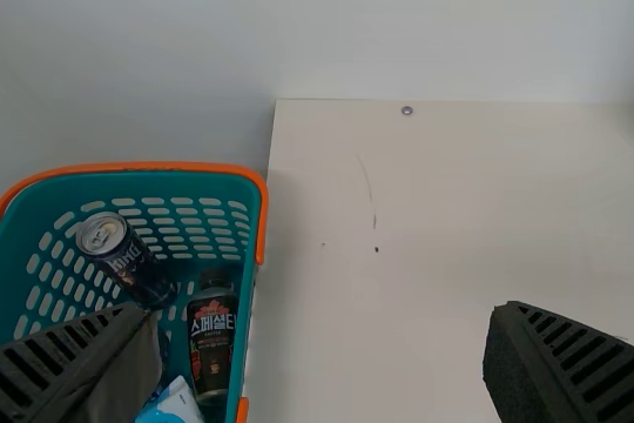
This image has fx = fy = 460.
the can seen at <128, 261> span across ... 5.0 cm
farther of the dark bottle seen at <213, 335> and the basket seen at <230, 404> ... The dark bottle
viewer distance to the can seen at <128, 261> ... 50.6 cm
